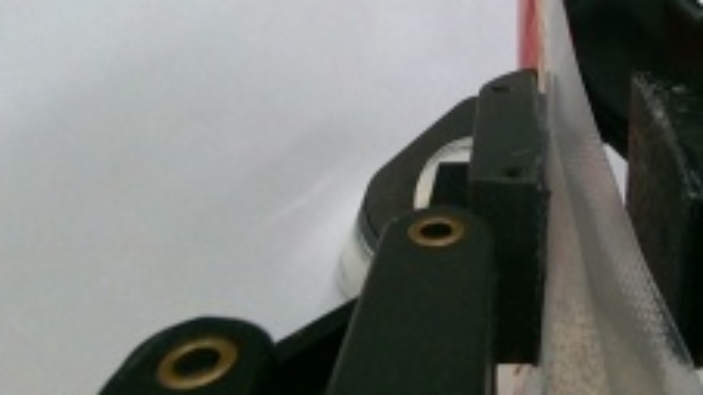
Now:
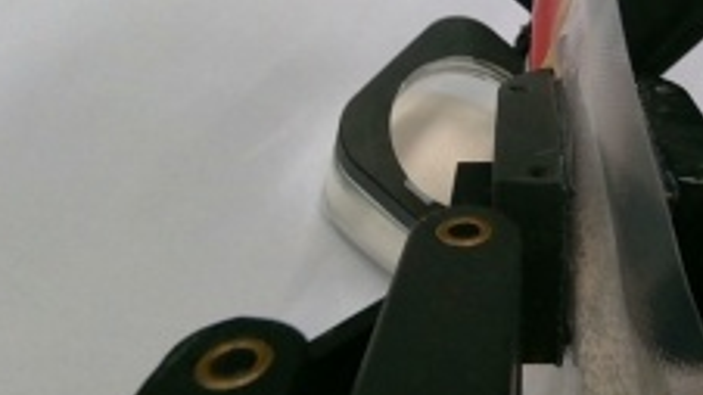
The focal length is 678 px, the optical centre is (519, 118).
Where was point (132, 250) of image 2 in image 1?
[144, 311]
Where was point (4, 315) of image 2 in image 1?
[9, 371]
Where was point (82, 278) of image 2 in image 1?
[91, 337]
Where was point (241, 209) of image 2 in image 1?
[256, 276]
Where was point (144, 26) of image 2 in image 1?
[180, 88]
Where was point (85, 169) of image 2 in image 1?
[107, 226]
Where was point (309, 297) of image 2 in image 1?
hidden
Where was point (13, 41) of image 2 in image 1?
[54, 96]
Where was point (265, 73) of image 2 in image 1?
[293, 140]
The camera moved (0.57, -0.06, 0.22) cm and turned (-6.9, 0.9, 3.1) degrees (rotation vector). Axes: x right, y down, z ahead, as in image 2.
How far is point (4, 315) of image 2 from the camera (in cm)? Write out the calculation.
Match in image 1: (9, 371)
Lens distortion: too large to triangulate
Depth by eye ≈ 23.4 cm
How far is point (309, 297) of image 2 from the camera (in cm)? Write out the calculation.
Match in image 1: hidden, so can't triangulate
Depth by eye ≈ 27.0 cm
